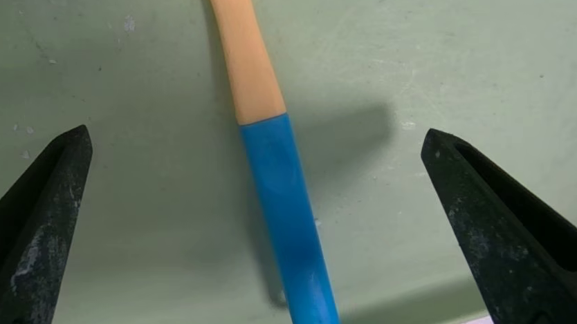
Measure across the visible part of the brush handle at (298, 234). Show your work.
Actual size ≈ 1.3 cm
Edges: (271, 241), (316, 230)
Size in pixels = sqrt((316 - 271)^2 + (241 - 230)^2) = 46 px
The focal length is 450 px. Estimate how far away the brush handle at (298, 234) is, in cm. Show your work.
Distance from the camera = focal length * actual size / size in pixels = 450 * 1.3 / 46 = 12.7 cm
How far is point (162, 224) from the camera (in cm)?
14.4
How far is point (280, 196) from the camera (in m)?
0.127
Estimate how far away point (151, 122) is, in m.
0.135
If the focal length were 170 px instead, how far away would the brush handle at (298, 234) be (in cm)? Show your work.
Distance from the camera = focal length * actual size / size in pixels = 170 * 1.3 / 46 = 4.8 cm
